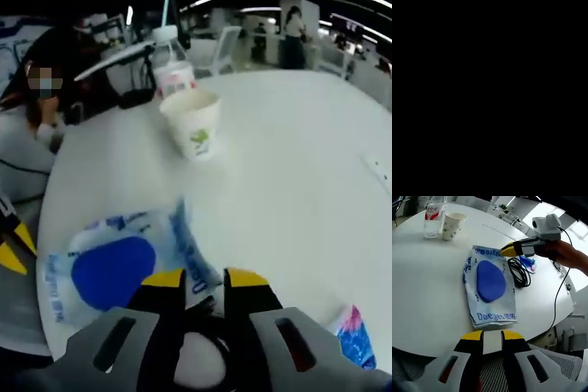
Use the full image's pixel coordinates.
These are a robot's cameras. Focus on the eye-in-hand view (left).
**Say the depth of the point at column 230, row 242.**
approx. 16.1 cm

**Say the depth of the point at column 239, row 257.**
approx. 15.1 cm

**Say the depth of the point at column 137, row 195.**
approx. 20.9 cm

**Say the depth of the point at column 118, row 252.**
approx. 15.6 cm

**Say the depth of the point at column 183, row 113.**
approx. 16.2 cm

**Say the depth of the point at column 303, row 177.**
approx. 19.0 cm

